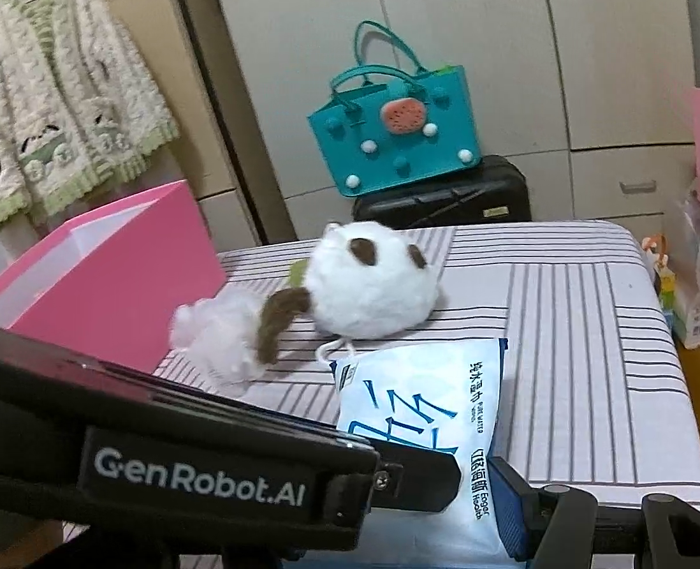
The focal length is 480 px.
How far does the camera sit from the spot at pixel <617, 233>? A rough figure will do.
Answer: about 34 centimetres
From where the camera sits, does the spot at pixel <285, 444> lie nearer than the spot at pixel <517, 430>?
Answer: yes
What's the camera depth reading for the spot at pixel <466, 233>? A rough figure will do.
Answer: about 40 centimetres
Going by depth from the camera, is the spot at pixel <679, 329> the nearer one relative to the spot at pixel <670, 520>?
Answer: no
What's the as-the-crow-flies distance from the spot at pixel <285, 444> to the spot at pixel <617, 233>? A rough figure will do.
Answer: about 36 centimetres
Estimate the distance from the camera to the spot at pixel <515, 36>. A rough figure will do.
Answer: about 87 centimetres
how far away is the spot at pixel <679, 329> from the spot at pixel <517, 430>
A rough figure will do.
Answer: about 109 centimetres
